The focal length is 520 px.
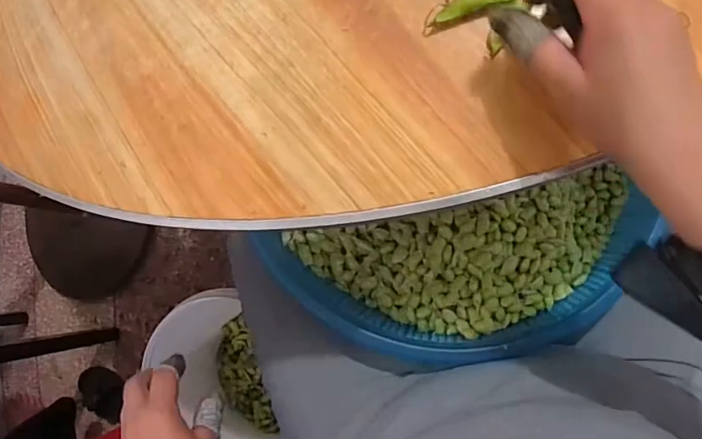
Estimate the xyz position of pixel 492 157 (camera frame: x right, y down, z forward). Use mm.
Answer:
(79, -35, 285)

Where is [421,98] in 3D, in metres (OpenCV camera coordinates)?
(0.040, -0.071, 0.295)

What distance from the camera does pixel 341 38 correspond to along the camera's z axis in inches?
12.07

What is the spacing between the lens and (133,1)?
338 mm

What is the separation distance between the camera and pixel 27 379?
4.060 feet

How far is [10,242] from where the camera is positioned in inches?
49.60

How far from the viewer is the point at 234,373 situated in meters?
0.960

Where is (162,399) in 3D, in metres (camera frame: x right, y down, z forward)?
(-0.151, 0.136, 0.368)

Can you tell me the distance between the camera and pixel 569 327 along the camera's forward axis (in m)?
0.430

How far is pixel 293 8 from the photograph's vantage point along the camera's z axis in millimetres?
314

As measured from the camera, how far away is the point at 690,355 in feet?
1.317

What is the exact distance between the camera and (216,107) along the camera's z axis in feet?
1.042
